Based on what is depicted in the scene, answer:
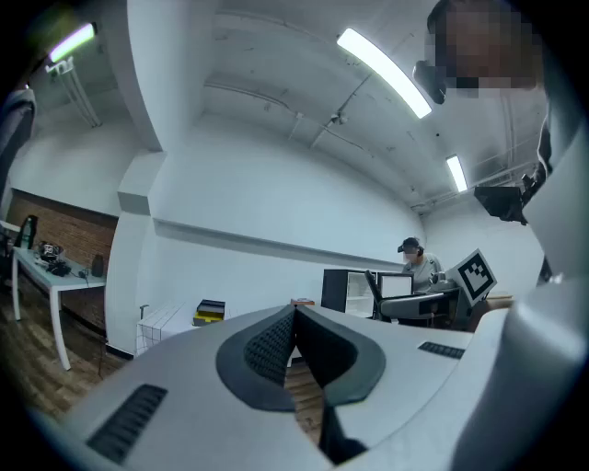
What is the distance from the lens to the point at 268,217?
1.489m

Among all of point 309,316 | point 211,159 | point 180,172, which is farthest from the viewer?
point 211,159

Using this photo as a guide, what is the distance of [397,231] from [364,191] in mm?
1152

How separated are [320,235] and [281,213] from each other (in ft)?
1.836

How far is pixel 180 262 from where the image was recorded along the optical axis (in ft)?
3.839

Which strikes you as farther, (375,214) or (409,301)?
(375,214)

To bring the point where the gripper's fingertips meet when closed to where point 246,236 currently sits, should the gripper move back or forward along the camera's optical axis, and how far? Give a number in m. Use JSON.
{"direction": "forward", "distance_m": 1.270}

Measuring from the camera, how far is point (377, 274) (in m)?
1.235

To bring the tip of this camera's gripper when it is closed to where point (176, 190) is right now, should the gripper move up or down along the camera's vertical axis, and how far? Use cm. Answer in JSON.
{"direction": "up", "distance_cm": 52.0}

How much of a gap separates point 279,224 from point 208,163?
1.089 m

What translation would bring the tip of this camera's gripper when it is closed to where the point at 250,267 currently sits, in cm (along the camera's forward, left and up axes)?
(134.5, 48.6, -28.5)

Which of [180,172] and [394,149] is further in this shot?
[394,149]

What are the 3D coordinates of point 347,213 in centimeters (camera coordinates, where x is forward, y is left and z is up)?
(199.8, -79.3, 33.7)

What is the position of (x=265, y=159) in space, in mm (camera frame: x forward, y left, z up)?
(1624, 373, 983)

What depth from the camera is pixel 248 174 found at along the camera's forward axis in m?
1.495

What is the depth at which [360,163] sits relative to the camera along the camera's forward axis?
87.02 inches

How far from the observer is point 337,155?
7.026 ft

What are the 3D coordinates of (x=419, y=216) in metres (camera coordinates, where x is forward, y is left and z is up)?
(3.338, -3.748, 0.592)

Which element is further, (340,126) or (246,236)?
(340,126)

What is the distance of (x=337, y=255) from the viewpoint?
1.950 metres

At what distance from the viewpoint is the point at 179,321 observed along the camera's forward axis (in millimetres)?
667

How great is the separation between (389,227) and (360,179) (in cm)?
110.9

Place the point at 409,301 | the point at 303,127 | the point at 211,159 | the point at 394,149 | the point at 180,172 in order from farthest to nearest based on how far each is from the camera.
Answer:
the point at 394,149, the point at 303,127, the point at 211,159, the point at 180,172, the point at 409,301

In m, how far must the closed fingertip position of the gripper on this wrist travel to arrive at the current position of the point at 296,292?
1.621

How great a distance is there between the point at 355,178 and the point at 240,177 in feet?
6.417

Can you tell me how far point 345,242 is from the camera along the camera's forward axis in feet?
6.119

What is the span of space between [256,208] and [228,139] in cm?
103.7
